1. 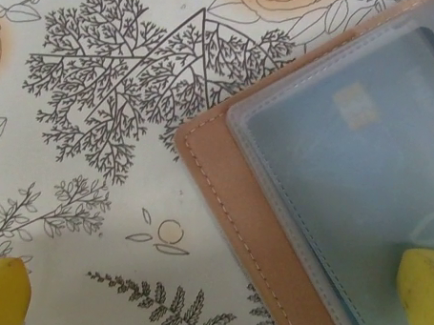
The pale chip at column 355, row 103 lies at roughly 10.2 cm from the camera.
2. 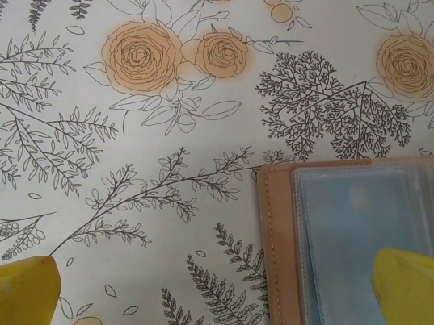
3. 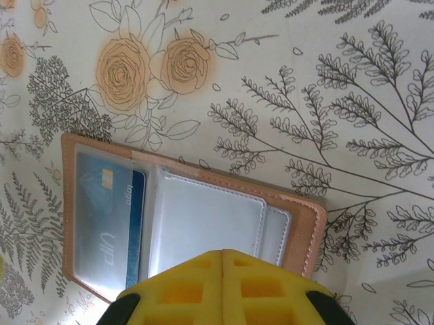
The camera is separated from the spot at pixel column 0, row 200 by 22.5 cm.
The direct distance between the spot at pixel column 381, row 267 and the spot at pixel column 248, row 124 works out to 7.8 cm.
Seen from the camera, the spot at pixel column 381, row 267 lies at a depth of 10.2 cm.
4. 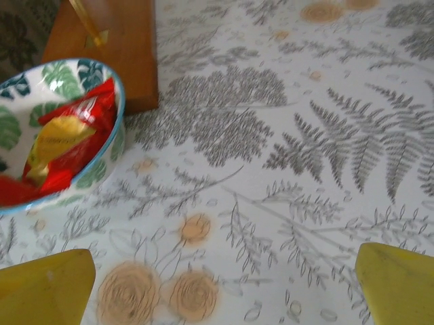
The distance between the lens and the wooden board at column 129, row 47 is 26.6 cm.
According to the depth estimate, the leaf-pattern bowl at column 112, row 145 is 16.3 cm from the camera.
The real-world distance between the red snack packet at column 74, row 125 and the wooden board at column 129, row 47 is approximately 12.2 cm.
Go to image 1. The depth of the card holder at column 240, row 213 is 10.7 cm.
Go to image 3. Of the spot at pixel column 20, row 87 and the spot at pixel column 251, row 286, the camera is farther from the spot at pixel column 20, row 87.
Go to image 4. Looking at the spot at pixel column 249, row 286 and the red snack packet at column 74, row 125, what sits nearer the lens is the spot at pixel column 249, row 286.
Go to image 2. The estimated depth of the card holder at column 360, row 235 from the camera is 15.7 cm.
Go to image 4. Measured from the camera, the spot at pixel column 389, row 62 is 21.9 cm away.
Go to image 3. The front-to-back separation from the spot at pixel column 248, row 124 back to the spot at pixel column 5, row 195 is 10.2 cm.
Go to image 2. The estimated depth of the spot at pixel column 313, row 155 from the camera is 16.2 cm.
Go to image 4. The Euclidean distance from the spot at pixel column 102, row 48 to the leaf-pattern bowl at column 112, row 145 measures 16.6 cm.
